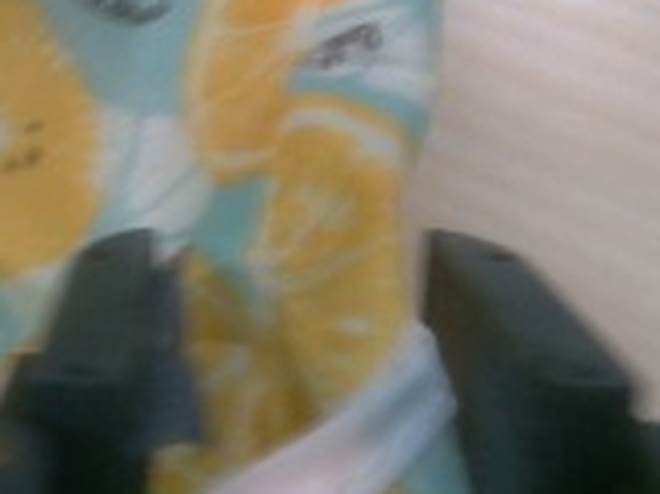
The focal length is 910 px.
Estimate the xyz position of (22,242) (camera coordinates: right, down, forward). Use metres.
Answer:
(-0.055, -0.001, 0.156)

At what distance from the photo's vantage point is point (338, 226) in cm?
11.1

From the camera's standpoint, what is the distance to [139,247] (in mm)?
103

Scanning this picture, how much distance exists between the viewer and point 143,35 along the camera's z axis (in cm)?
17.4

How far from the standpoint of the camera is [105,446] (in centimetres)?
7.3

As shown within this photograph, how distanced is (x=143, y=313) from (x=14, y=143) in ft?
0.295

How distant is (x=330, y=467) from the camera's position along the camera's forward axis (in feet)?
0.288

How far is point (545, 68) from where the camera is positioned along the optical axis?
18.8 centimetres

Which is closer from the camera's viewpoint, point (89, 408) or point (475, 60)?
point (89, 408)

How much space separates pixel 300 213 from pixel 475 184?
6.6 centimetres

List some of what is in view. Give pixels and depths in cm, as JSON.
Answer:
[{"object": "white strap", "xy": [305, 479], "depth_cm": 8.7}]

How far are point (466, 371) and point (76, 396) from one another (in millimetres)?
39

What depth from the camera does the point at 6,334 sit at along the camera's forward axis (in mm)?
146

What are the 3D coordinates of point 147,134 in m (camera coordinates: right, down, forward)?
(-0.034, -0.021, 0.163)

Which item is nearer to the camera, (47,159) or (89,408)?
(89,408)

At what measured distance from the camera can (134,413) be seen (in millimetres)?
77

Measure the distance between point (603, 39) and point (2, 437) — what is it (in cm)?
16.0
